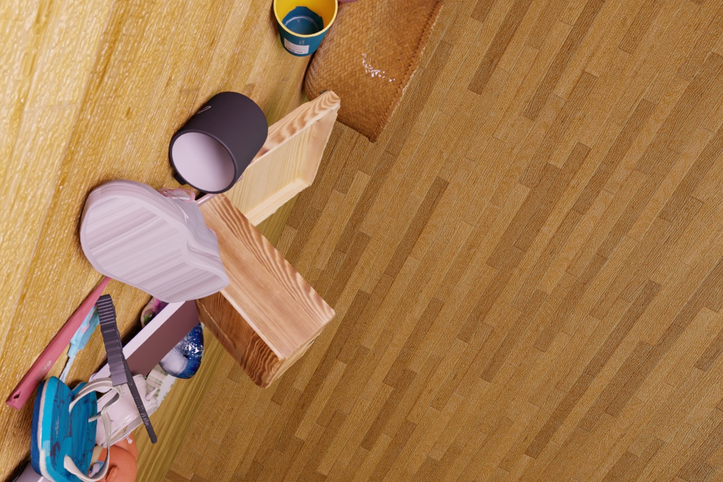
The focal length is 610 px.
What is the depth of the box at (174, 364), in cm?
120.7
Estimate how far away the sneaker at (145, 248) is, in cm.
58.8
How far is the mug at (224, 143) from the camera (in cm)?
67.5
